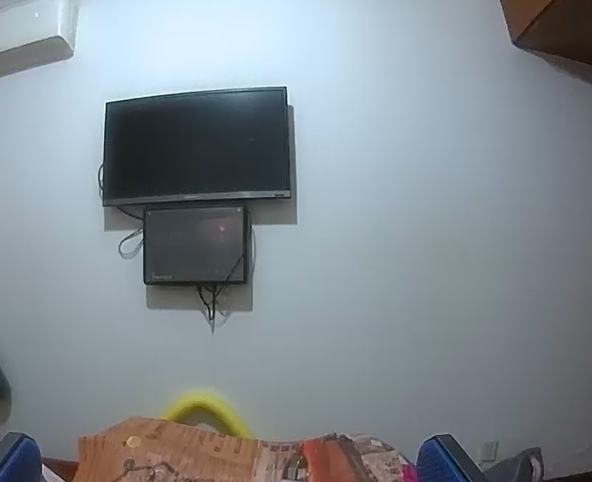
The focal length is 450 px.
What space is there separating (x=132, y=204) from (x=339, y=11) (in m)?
1.19

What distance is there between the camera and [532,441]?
1.64 meters

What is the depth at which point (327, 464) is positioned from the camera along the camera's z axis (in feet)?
3.02

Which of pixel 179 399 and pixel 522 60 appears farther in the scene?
pixel 522 60

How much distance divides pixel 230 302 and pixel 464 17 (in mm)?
1635

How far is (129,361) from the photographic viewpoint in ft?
5.31

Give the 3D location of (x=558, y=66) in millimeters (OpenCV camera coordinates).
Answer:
(1268, -868, 1756)

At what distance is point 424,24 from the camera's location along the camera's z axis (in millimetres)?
1754

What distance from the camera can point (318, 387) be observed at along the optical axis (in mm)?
1630

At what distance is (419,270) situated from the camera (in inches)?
65.69

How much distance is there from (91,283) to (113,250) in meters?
0.16

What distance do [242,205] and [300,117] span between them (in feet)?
1.40

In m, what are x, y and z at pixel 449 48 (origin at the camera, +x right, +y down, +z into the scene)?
(0.686, -0.848, 1.747)

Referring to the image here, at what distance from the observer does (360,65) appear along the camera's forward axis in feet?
5.67

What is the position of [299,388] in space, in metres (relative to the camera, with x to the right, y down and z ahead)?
(0.023, 0.552, 1.628)

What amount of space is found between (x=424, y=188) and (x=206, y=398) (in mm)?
1167

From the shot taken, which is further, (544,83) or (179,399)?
(544,83)

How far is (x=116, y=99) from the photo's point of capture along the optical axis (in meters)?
1.71

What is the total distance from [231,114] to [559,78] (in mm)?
1527

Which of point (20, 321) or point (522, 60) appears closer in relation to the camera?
point (20, 321)

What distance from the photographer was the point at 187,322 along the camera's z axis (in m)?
1.64
